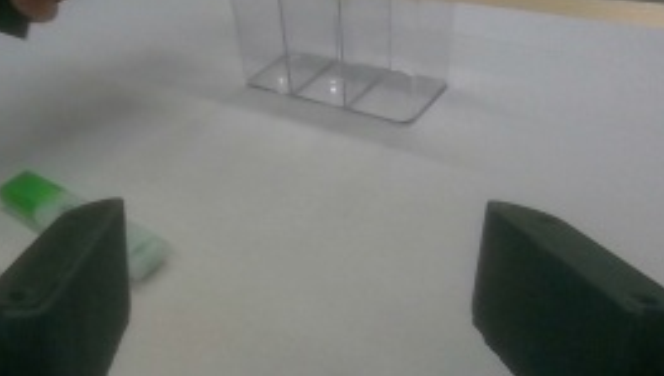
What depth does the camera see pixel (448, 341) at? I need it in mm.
Depth: 216 mm.
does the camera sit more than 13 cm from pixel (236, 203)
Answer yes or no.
yes
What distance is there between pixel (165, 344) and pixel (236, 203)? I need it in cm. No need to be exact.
About 9 cm, straight-line.
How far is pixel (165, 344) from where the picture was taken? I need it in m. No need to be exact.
0.22 m from the camera.
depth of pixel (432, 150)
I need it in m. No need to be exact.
Estimated at 0.31 m.
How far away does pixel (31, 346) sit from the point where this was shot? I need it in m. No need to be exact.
Around 0.06 m.
